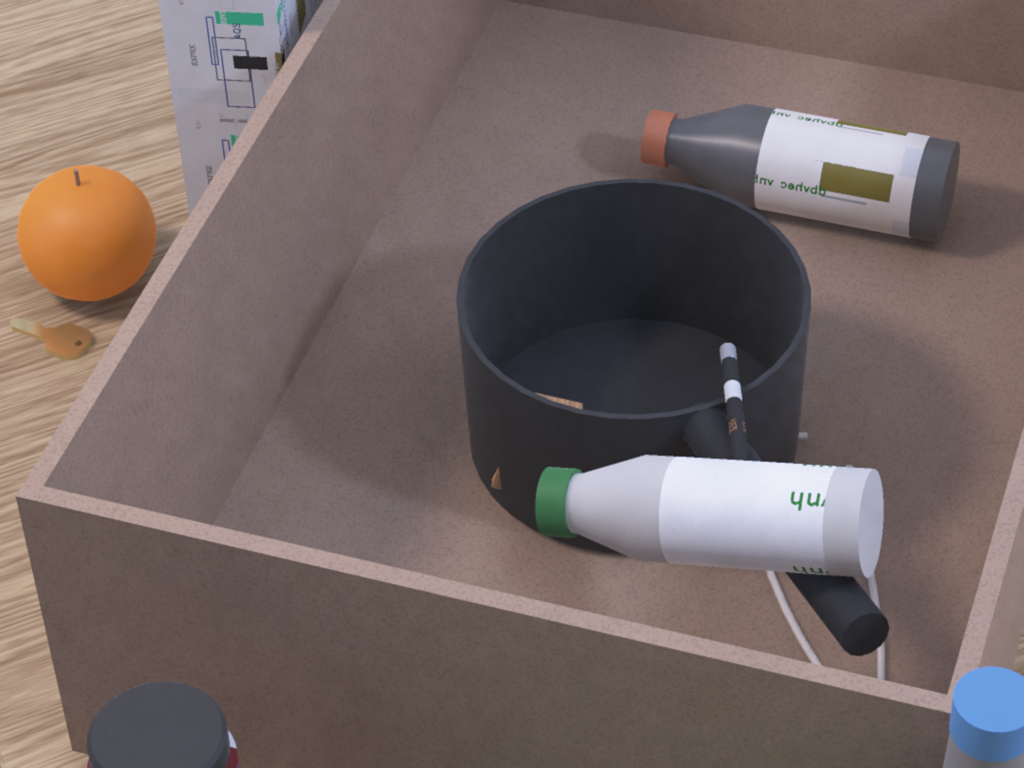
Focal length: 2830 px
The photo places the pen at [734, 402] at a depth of 1.29 meters.
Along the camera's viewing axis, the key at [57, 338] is 1.49 meters out.
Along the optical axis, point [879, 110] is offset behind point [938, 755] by 0.50 meters.
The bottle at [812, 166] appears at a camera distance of 1.50 meters.
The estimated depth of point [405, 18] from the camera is 1.52 meters.
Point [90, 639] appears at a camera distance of 1.23 meters.
